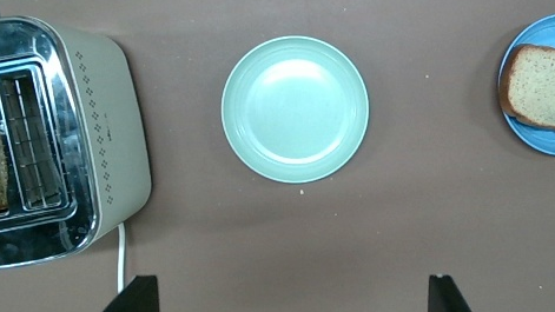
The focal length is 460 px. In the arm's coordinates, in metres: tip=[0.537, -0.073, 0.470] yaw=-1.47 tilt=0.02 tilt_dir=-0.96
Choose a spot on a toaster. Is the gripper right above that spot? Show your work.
Toaster: at (54, 88)
Where the gripper would land: (310, 131)
Error right in the picture ≈ -0.248 m
Error up in the picture ≈ 0.069 m
Picture right, in the arm's axes = (cos(yaw), sin(yaw)) = (cos(-1.47), sin(-1.47)) = (0.101, -0.995)
Picture up, in the arm's axes = (-sin(yaw), cos(yaw)) = (0.995, 0.101)
Move = error right * picture right + error up * picture up = -0.248 * (0.101, -0.995) + 0.069 * (0.995, 0.101) = (0.044, 0.254) m
New position = tip + move = (0.537, -0.073) + (0.044, 0.254) = (0.581, 0.181) m
Distance to move = sqrt(0.044^2 + 0.254^2) = 0.258 m
Lined up (within 0.02 m)? 0.258 >= 0.02, so no
